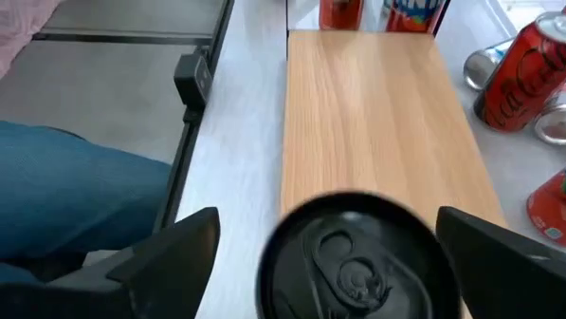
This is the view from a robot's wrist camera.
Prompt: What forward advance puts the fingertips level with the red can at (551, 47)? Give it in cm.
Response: Roughly 21.5 centimeters.

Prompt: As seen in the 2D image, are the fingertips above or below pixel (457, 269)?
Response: In the 2D image, the fingertips are above pixel (457, 269).

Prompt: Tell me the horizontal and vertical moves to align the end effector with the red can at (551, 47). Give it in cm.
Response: It needs 22.3 centimeters to the right and 6.1 centimeters up.

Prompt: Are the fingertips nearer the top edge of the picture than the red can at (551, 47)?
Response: No.

